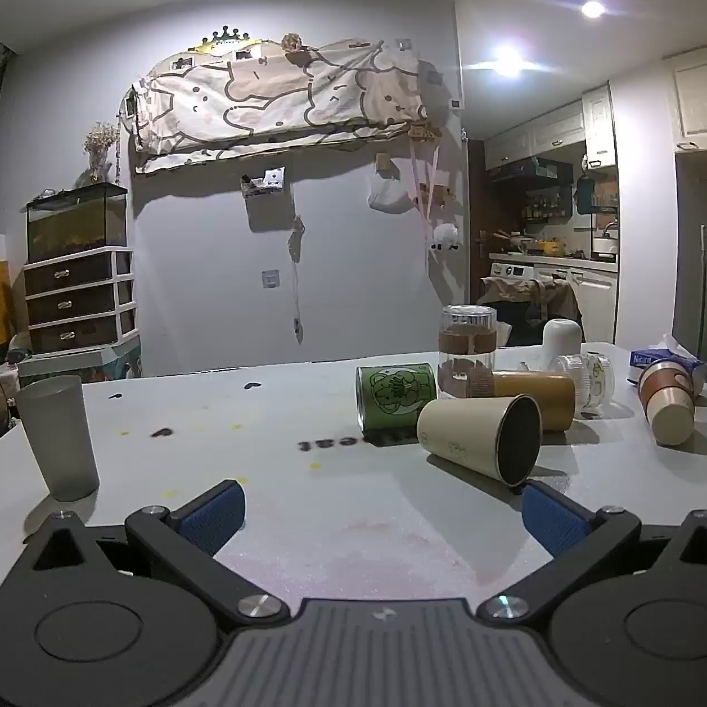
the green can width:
87 millimetres
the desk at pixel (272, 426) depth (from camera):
504 millimetres
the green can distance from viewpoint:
452 millimetres
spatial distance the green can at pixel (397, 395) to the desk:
165 millimetres
